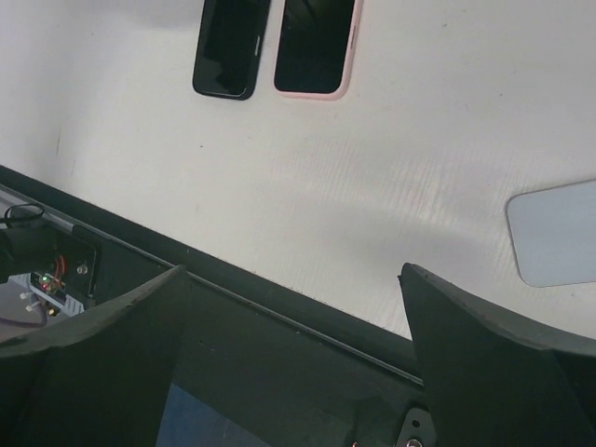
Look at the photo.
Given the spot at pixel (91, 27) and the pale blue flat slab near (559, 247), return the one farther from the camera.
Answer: The spot at pixel (91, 27).
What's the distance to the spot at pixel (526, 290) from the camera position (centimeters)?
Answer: 27.6 cm.
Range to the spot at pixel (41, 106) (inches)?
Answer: 20.3 in.
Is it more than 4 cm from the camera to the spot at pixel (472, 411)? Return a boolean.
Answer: True
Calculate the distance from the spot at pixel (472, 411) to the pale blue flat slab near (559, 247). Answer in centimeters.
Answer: 22.8 cm.
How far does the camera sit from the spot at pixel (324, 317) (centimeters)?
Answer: 34.9 cm.
